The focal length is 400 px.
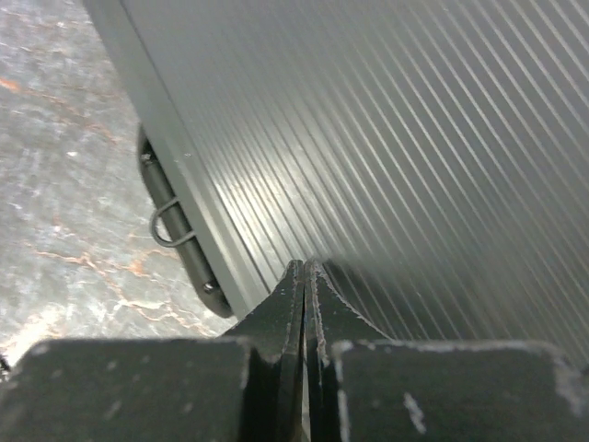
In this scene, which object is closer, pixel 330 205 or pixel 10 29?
pixel 330 205

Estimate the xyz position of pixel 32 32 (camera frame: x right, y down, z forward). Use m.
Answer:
(-0.213, -0.154, 0.331)

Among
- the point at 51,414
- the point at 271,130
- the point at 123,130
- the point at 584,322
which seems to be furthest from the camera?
the point at 123,130

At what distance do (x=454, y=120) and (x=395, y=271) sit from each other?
0.06 meters

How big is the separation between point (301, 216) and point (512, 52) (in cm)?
9.7

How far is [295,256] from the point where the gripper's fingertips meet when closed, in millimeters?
8

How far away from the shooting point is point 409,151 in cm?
14.6

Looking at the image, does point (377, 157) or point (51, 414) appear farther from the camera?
point (377, 157)

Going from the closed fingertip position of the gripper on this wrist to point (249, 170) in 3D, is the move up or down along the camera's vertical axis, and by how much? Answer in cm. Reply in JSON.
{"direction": "up", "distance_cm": 3.8}

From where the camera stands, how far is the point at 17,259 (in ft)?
1.06

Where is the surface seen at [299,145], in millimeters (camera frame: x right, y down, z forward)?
(2, -30, 158)

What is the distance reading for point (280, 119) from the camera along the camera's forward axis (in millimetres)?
161

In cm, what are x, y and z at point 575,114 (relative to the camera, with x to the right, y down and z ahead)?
(9.6, -3.6, 13.2)

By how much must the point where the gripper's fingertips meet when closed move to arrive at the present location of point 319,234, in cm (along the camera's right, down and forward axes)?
(0.6, -1.2, 0.4)

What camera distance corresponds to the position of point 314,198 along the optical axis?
0.509 ft

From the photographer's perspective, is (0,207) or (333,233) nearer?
(333,233)

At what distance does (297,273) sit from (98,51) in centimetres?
28.2

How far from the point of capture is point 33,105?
1.070 feet

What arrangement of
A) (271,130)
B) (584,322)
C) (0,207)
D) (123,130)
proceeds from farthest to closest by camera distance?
(0,207) → (123,130) → (271,130) → (584,322)

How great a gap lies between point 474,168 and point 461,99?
2.6cm

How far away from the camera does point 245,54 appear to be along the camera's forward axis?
167 millimetres

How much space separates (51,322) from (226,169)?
0.23 m

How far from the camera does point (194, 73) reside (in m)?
0.17

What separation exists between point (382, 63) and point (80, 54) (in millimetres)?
269

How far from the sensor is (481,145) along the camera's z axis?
0.14 metres

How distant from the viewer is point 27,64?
0.33 metres

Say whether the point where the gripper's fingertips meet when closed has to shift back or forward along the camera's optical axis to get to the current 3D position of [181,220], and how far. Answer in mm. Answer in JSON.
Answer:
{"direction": "forward", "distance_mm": 107}
